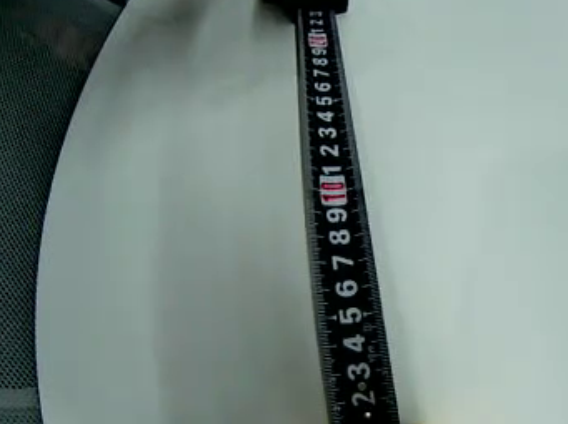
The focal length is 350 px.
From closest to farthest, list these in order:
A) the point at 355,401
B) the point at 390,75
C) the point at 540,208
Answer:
the point at 355,401, the point at 540,208, the point at 390,75

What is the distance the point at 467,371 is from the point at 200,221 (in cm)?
13.6

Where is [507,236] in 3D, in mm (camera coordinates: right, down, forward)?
(90, 8, 122)

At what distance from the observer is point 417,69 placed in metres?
0.168

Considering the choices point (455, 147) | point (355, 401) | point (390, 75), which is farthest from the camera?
point (390, 75)

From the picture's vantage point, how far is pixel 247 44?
0.707 feet

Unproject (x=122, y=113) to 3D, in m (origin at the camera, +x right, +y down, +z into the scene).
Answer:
(-0.120, -0.073, 0.230)

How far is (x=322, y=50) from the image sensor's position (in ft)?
0.567

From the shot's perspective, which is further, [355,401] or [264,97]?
[264,97]

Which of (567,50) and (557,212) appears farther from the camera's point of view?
(567,50)

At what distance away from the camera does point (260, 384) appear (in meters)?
0.131

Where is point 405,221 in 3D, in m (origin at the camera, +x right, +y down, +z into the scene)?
(0.050, 0.004, 0.138)

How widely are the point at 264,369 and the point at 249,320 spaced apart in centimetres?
2.2

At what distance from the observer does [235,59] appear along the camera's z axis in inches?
8.34

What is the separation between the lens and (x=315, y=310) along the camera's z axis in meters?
0.118

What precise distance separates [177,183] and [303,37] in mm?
104

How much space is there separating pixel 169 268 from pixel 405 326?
0.113 meters

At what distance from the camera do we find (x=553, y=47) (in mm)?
152

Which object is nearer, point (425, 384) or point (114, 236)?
point (425, 384)

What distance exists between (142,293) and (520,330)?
0.174 metres

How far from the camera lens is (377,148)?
0.155 meters

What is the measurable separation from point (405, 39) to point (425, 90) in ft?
0.145

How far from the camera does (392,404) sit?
0.099 m
